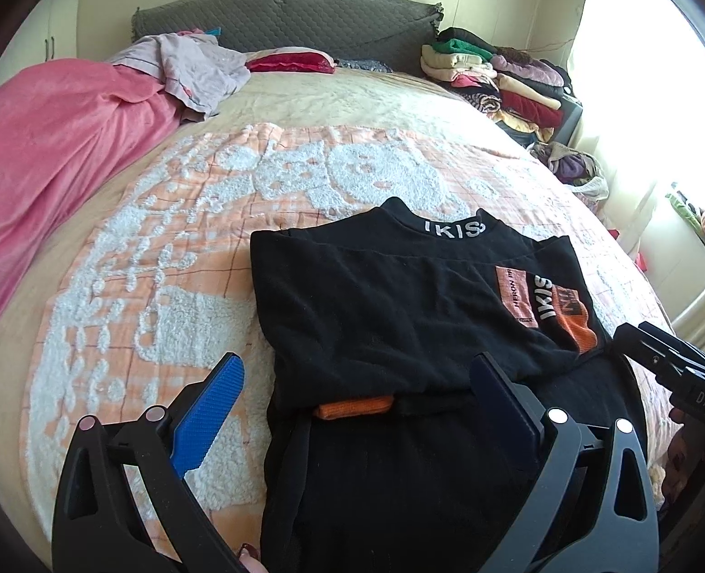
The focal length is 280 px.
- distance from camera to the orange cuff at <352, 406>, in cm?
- 15.8 centimeters
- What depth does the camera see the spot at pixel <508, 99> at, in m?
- 1.205 meters
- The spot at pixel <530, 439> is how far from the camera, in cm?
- 5.9 centimeters
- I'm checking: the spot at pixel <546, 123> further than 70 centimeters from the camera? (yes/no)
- Yes
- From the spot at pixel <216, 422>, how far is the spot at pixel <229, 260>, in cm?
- 19.0 centimeters
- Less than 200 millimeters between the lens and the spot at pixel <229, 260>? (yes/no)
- No
